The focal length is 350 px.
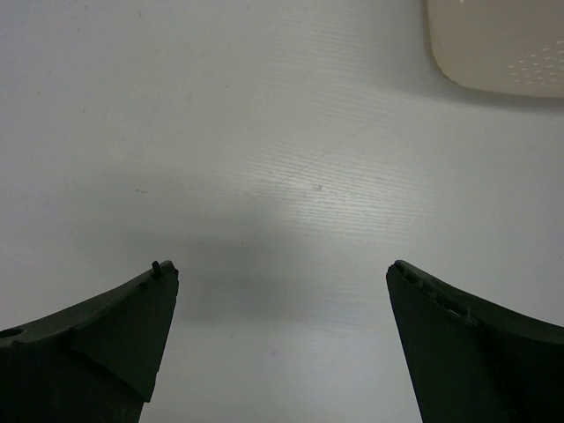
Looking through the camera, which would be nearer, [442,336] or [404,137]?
[442,336]

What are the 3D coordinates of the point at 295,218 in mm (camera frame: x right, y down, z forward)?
(8, 4, 297)

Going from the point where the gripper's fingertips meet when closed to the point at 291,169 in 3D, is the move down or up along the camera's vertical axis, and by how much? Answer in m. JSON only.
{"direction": "up", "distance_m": 0.061}

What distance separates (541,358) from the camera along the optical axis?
6.0cm

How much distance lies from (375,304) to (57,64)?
1.099ft

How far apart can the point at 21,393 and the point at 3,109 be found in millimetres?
310

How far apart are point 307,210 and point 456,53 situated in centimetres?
17.0

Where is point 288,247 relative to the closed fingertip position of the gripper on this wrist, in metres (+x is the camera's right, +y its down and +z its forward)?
(0.004, 0.005, 0.149)

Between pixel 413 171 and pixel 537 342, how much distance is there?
0.835ft

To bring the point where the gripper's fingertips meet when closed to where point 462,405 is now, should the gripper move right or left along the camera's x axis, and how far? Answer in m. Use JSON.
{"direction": "right", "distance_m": 0.047}

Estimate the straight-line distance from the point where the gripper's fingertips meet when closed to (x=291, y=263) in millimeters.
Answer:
151

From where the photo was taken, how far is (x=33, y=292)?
0.29m

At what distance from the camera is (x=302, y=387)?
11.93 inches

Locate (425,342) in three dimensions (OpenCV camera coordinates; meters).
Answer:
(0.044, 0.041, 0.109)

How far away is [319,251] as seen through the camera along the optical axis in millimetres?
299

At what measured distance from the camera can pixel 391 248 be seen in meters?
0.30

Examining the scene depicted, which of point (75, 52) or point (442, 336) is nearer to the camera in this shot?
point (442, 336)

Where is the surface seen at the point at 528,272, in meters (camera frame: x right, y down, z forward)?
(0.218, 0.053, 0.309)

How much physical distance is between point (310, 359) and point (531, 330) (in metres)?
0.25

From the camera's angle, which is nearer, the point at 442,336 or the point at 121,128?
the point at 442,336

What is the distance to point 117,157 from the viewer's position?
0.941ft

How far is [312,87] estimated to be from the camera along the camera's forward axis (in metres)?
0.29

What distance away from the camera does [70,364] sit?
7.4cm

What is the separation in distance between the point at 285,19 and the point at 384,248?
212 millimetres

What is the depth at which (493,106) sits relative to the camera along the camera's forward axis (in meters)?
0.30
